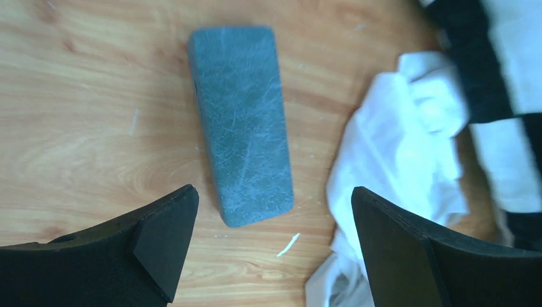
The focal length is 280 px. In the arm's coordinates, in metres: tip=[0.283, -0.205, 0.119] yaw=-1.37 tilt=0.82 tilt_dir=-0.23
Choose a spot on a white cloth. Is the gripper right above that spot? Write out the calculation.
White cloth: pixel (397, 155)
Going straight down, the gripper lands at: (234, 164)
Offset right in the picture ~ 0.146 m
Offset up in the picture ~ 0.006 m
Picture right, in the arm's axes = (cos(yaw), sin(yaw)) = (cos(-1.37), sin(-1.37)) = (0.199, -0.980)
Picture up, in the arm's axes = (-sin(yaw), cos(yaw)) = (0.980, 0.199)
Move = offset right * picture right + offset up * picture up = 0.146 * (0.199, -0.980) + 0.006 * (0.980, 0.199) = (0.035, -0.142) m
New position = tip + move = (0.283, -0.205) + (0.035, -0.142) = (0.318, -0.347) m
Distance to move = sqrt(0.035**2 + (-0.142)**2) = 0.146 m
Lined up (within 0.02 m)? 0.146 >= 0.02, so no
